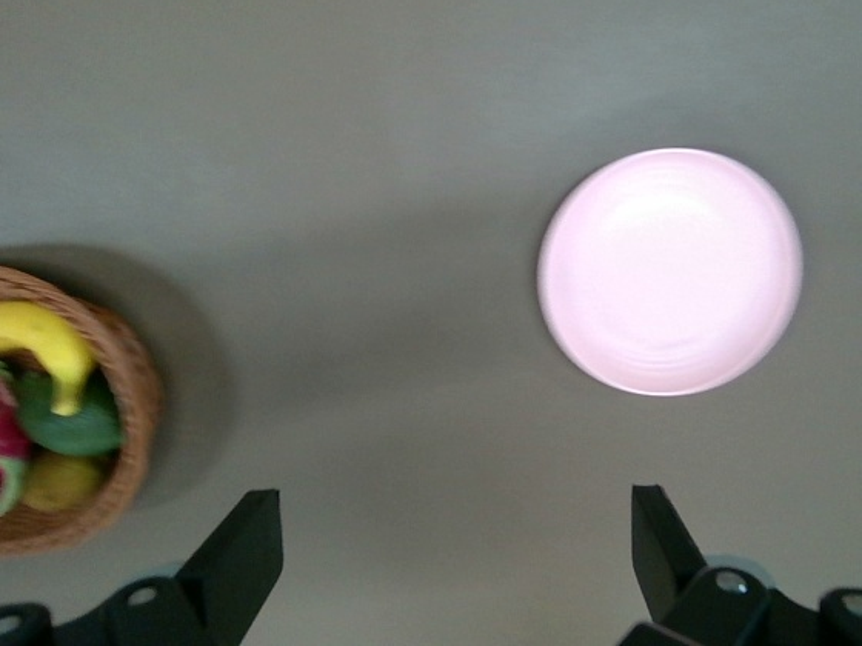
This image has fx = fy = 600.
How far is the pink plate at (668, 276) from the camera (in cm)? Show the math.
Physical size ≈ 20.5 cm
Edges: (539, 272), (801, 272)
Apparent size = 801 - 539 = 262 px
Distance = focal length × physical size / apparent size = 600 × 20.5 / 262 = 46.9 cm
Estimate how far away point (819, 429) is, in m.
0.513
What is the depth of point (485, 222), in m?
0.485
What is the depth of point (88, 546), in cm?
56.3
